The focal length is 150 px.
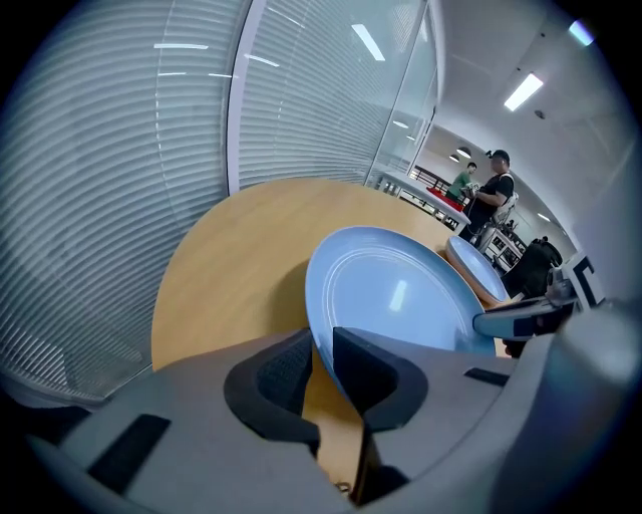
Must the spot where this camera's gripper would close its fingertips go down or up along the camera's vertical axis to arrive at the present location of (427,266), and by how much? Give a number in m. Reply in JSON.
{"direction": "up", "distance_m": 0.039}

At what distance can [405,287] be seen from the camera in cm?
17.2

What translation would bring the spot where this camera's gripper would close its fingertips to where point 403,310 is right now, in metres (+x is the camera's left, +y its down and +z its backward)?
(-0.086, 0.009, -0.046)

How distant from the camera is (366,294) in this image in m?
0.154

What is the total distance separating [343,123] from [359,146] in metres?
0.267

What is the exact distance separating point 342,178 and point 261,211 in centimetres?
72.8

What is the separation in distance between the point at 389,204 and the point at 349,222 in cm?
33.4

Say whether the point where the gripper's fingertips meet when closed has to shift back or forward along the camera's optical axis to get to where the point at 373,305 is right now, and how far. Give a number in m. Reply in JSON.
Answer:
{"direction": "forward", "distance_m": 0.042}

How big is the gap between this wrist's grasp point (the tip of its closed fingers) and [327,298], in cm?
2.9

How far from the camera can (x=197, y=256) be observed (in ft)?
0.663

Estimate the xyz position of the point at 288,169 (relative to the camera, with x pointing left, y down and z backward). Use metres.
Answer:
(0.124, -0.328, -0.520)

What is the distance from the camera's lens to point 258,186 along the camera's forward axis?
43.8cm

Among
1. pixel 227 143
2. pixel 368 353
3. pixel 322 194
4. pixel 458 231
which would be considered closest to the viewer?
pixel 368 353

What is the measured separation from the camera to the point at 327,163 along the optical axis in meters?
0.681

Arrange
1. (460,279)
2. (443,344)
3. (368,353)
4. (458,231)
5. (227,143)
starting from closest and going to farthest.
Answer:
(368,353), (443,344), (460,279), (227,143), (458,231)

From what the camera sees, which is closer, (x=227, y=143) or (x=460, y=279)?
(x=460, y=279)

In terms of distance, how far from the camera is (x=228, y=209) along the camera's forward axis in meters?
0.308

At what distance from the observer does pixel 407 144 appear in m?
1.640

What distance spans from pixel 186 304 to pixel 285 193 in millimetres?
388

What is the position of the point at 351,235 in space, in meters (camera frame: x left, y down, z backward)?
(-0.035, -0.024, -0.172)

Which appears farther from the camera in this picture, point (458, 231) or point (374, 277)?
point (458, 231)

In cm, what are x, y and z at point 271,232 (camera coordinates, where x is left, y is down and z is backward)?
(9.8, -4.6, -28.6)

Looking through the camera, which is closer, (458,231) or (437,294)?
(437,294)

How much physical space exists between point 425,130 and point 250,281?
437.3 cm

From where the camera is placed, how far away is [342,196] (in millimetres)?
519

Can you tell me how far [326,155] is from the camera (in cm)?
63.6

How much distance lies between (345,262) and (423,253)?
0.125 metres
